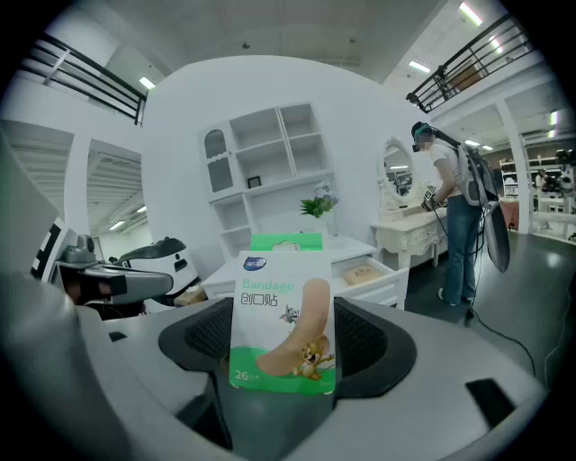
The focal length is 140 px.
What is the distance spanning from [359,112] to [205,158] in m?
1.603

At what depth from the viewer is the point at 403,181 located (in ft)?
4.001

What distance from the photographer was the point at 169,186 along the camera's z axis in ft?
3.951

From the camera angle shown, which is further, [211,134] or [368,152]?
[368,152]

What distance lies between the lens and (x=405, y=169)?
3.937ft

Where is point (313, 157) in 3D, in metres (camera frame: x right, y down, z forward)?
(0.247, -0.673, 1.143)

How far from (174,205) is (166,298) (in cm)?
96.6

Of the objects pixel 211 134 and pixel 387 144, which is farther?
pixel 387 144

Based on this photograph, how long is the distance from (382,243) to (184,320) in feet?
4.694

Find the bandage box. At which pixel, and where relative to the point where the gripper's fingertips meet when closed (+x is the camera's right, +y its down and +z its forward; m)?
[283, 315], offset (0.005, -0.002, -0.032)

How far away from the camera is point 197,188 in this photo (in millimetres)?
1210

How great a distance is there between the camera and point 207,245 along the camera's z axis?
4.237 ft

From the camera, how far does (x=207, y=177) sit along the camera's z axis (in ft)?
3.072

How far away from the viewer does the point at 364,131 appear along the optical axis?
3.670ft

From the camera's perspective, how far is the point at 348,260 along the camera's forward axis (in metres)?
0.693

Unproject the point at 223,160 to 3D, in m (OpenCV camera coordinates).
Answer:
(-0.481, -0.536, 0.922)

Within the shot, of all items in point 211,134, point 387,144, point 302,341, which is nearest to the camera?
point 302,341

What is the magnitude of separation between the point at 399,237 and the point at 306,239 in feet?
3.784
